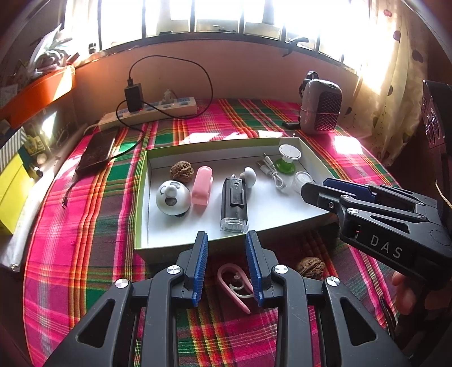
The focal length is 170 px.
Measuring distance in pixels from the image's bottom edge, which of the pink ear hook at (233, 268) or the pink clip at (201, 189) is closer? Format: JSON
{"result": "the pink ear hook"}
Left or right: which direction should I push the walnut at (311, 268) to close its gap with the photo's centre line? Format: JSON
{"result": "left"}
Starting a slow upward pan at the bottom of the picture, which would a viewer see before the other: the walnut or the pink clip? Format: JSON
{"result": "the walnut"}
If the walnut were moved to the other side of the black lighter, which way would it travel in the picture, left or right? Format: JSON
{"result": "left"}
